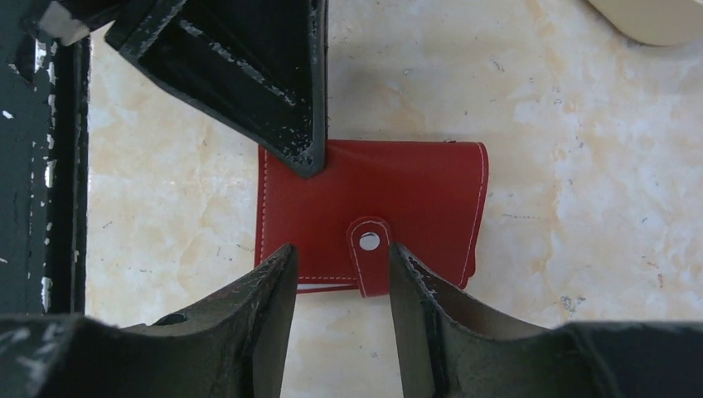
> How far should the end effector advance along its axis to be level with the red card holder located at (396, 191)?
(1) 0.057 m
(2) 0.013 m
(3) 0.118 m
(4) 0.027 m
4
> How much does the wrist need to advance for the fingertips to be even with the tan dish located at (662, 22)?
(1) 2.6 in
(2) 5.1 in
2
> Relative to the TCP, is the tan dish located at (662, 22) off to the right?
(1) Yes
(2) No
1
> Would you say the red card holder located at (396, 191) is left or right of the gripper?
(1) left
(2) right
2
